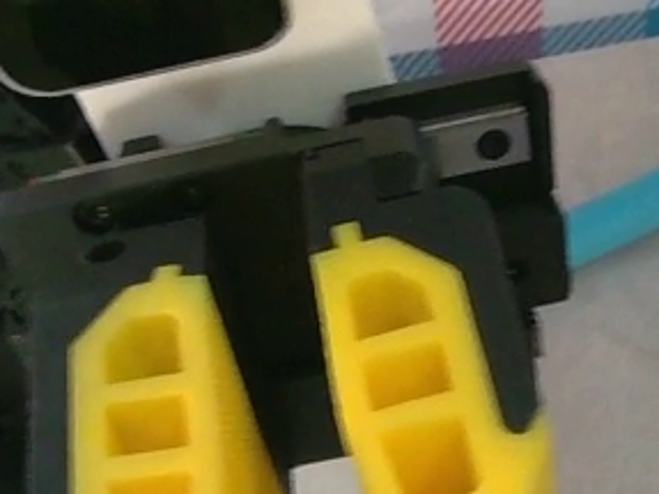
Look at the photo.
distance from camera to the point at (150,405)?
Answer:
That's 11.7 cm.
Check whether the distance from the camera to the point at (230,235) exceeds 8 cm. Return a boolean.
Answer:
true
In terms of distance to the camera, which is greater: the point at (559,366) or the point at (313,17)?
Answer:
The point at (559,366) lies farther out.
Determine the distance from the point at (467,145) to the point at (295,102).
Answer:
About 3.1 cm apart.
